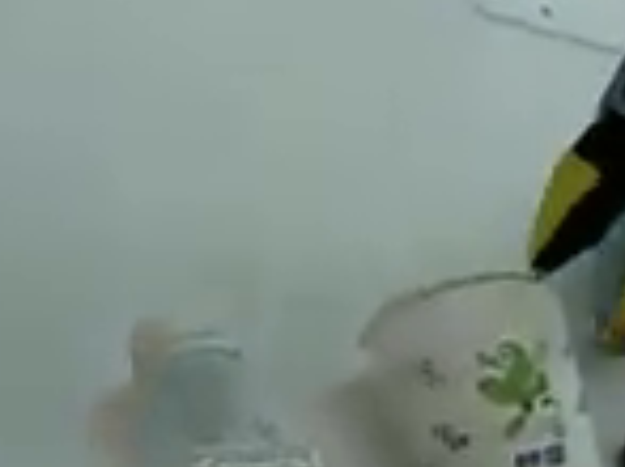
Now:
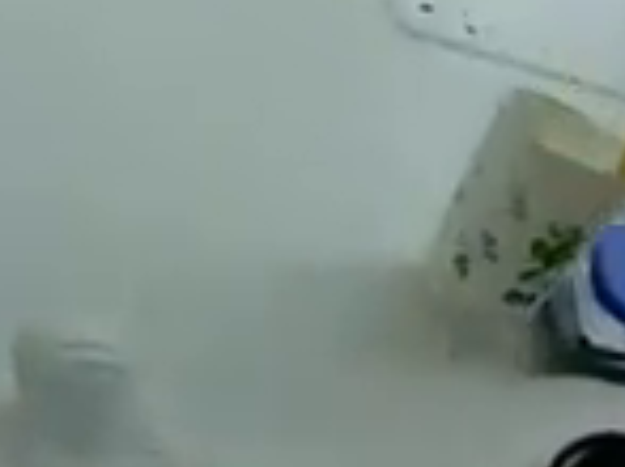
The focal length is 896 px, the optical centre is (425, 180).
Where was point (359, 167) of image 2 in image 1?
[444, 151]
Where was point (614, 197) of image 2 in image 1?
moved
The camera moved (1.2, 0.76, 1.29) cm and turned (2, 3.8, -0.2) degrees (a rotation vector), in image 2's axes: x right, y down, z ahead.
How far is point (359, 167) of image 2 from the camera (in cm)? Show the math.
In image 1: (444, 151)
Lens distortion: small
Without the rotation = (444, 151) rotated by (-2, -3.8, 0.2) degrees = (385, 182)
Shift in x = 385 - 359 = 26 px
Pixels from centre = 385 - 425 = -40 px
Depth = (focal length × move right - pixels from centre × move ahead) / shift = (896 × 1.2 - (-40) × 1.29) / 26 = (1075.2 - (-51.6)) / 26 = 1126.8 / 26 = 43.3 cm
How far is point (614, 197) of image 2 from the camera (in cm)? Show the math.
In image 1: it moved, so can't triangulate
Depth ≈ 34.7 cm
